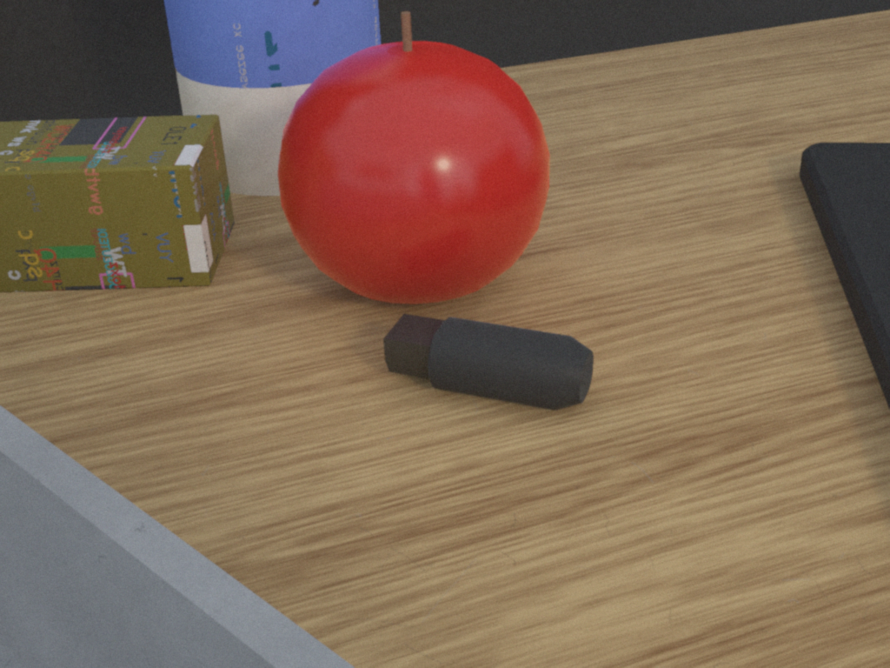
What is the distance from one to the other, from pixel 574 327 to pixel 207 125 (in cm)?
13.4

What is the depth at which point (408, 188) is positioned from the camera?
0.284 m

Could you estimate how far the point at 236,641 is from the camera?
0.432 feet

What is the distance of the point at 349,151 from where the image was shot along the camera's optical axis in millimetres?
286

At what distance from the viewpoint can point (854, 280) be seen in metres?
0.310

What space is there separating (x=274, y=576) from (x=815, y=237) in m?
0.216

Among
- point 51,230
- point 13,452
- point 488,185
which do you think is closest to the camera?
point 13,452

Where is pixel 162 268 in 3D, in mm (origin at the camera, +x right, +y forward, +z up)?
(-86, 339, 20)

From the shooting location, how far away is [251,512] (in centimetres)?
24.9

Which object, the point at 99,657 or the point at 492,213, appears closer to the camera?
the point at 99,657

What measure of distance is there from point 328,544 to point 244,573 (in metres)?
0.019

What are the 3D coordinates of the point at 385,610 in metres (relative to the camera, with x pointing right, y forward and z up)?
(-0.012, 0.221, -0.055)

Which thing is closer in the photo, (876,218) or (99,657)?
(99,657)

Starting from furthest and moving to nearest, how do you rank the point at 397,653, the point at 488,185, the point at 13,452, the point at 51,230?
the point at 51,230 → the point at 488,185 → the point at 397,653 → the point at 13,452

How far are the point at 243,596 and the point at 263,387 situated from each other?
0.159 meters

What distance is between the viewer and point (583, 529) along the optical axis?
24.0 cm

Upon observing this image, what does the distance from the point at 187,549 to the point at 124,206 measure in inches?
8.06

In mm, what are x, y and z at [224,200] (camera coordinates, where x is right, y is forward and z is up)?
(-73, 366, 44)

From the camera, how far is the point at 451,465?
0.857 ft

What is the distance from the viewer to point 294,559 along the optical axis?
0.772 ft

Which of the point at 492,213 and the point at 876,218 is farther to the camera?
the point at 876,218

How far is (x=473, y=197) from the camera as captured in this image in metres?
0.288

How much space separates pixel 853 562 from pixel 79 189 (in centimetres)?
23.2
